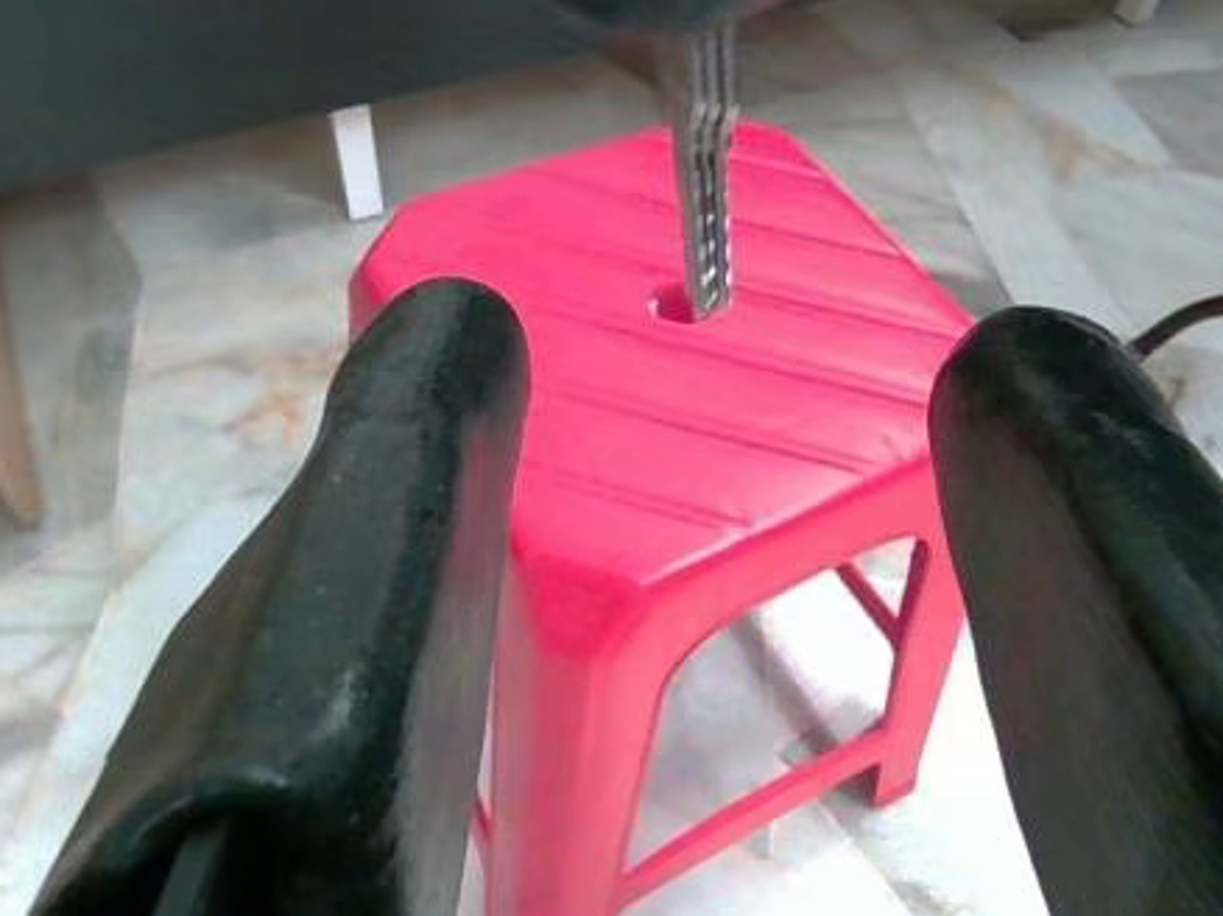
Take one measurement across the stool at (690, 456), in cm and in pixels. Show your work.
Real size ~ 43.6 cm
Edges: (620, 142), (771, 818)
Size in pixels = sqrt((771 - 620)**2 + (818 - 142)**2) = 693 px
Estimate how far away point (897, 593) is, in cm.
97.2
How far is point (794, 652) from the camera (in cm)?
92.7
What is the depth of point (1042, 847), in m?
0.078
